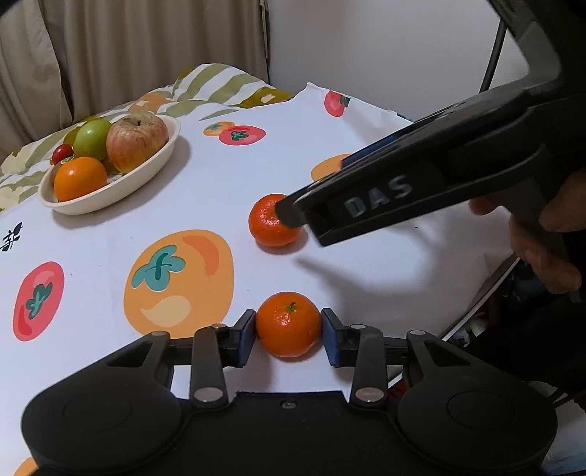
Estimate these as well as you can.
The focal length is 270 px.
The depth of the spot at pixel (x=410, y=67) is 23.9 inches.
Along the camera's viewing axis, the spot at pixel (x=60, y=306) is 6.5 inches out.
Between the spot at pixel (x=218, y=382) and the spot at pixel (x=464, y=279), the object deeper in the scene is the spot at pixel (x=464, y=279).
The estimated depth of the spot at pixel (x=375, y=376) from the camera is 2.8 inches.
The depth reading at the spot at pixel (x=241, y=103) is 34.0 inches.
